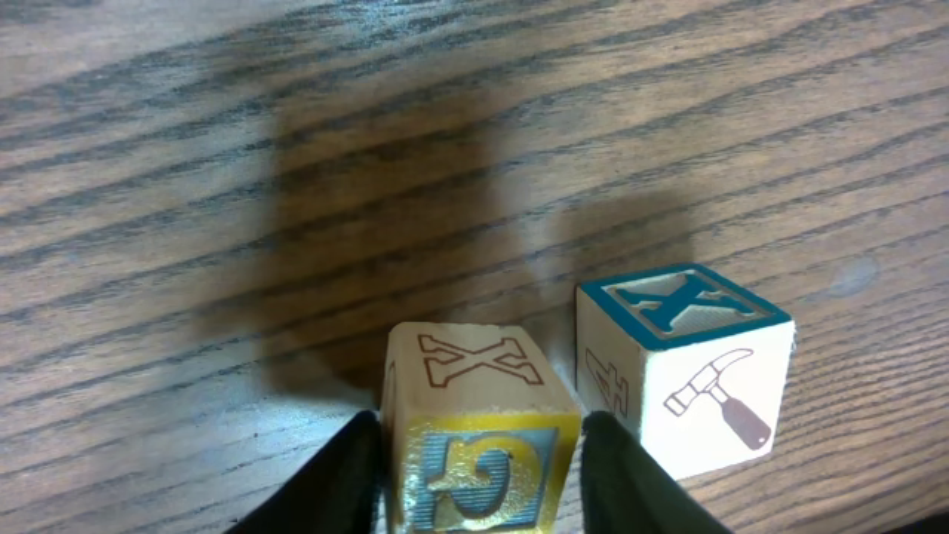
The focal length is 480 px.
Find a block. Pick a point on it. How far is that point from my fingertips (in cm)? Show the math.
Where the fingertips would meet: pixel (471, 438), depth ≈ 9.5 cm
Block: pixel (684, 340), depth ≈ 8.2 cm
Forward = object depth − fingertip depth = 8.2 − 9.5 = -1.3 cm
Right of the fingertips ≈ 3.6 cm
Down from the fingertips ≈ -2.1 cm
Straight-line distance = √(forward² + right² + down²) = √((-1.3)² + 3.6² + (-2.1)²) = 4.4 cm
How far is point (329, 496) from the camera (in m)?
0.07
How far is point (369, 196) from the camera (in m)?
0.09
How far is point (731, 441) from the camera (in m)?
0.09
